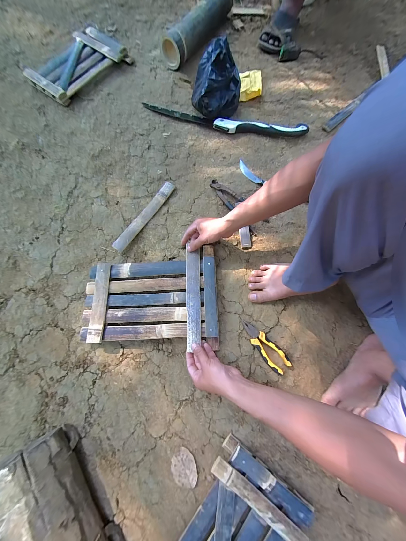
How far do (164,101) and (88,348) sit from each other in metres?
0.89

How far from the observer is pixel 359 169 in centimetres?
15.9

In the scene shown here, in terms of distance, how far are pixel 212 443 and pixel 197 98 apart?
39.79 inches

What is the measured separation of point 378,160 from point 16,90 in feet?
4.05

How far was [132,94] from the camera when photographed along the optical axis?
2.347 feet

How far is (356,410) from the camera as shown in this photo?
1.483 feet

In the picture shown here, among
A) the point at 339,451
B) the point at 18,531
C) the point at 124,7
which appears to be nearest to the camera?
the point at 339,451

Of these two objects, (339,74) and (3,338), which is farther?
(339,74)

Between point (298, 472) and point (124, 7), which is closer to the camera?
point (298, 472)

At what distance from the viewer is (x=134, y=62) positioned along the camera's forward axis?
784 mm

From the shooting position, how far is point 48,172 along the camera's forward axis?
2.071ft

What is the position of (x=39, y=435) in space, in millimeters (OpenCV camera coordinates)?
(-405, 409, 459)

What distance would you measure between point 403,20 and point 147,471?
6.657ft

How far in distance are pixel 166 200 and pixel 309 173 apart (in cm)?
40.9

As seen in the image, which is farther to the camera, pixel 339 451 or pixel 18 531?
pixel 18 531

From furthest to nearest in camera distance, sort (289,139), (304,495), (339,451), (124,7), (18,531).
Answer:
(124,7), (289,139), (304,495), (18,531), (339,451)

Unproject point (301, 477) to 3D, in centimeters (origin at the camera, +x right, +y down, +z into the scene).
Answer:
(23.2, 48.8, 43.7)

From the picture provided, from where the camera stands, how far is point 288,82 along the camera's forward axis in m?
0.75

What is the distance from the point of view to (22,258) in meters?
0.57

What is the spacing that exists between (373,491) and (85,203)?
2.776 feet

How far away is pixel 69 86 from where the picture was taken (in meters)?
0.70

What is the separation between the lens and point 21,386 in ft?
1.58

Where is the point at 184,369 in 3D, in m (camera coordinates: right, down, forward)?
(-0.047, 0.262, 0.487)
